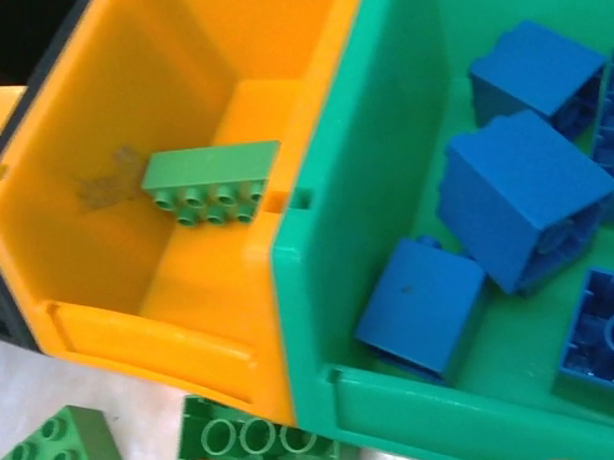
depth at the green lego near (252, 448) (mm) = 173
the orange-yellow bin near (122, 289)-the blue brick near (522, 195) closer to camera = blue brick
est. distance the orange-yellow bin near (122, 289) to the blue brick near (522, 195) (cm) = 18
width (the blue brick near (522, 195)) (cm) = 4
